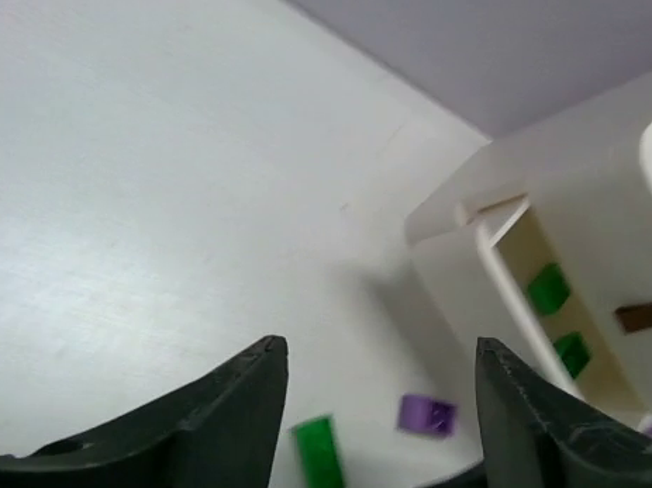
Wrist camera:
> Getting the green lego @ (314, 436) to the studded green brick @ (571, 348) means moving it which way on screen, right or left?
right
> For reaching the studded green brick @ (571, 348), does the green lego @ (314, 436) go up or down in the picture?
up
